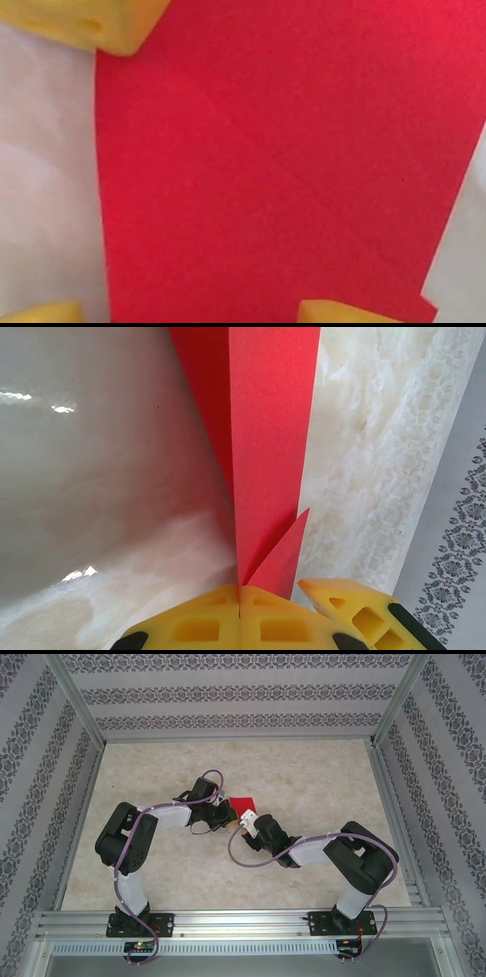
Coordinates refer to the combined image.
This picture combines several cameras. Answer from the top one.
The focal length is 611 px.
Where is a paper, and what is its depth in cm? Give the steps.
Position in the image: (313, 110)
Edges: (96, 59), (467, 169)
Size in pixels = sqrt((467 - 96)^2 + (169 - 59)^2) = 387 px
Actual size: about 9.6 cm
Depth = focal length * actual size / size in pixels = 611 * 9.6 / 387 = 15.2 cm
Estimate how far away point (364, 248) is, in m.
0.135
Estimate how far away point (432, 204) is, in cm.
14.5
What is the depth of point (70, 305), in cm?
8.7
